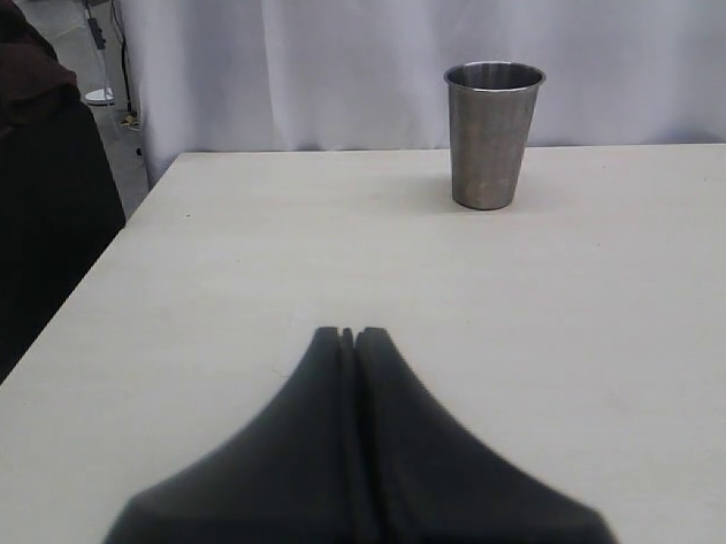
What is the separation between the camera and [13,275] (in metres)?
0.468

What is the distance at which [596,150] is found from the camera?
0.661 meters

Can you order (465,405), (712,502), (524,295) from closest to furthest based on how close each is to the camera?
(712,502), (465,405), (524,295)

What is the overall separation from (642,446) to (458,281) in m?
0.179

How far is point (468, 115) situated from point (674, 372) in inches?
10.19

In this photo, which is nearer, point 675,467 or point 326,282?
point 675,467

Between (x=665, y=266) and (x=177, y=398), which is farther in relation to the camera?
(x=665, y=266)

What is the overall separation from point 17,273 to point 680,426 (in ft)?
1.622

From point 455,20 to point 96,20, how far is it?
2563 millimetres

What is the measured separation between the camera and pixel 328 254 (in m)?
0.497

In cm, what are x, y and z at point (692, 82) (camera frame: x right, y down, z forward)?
(37.1, -21.5, 63.8)

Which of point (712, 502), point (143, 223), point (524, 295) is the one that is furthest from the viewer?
point (143, 223)

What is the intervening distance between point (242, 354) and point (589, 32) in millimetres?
502

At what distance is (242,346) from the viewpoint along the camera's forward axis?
0.403m

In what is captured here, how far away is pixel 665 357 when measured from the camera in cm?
38.0

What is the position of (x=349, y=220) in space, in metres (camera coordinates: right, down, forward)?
(-0.013, -0.050, 0.545)

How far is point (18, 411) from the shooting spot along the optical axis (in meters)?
0.363

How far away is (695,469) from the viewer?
1.020ft

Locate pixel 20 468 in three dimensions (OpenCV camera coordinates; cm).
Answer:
(-19.3, 11.1, 32.7)

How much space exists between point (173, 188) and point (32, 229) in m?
0.164

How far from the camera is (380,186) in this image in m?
0.602

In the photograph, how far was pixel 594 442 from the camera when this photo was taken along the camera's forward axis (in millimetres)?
327

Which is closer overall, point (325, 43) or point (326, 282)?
point (326, 282)
